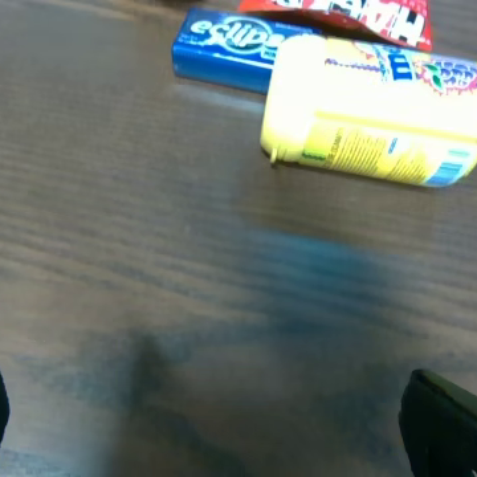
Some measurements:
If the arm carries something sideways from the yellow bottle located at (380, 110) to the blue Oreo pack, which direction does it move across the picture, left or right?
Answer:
left
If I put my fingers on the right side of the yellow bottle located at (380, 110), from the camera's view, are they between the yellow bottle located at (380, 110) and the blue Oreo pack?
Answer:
no
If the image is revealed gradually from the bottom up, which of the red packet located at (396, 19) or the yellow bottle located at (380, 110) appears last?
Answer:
the red packet
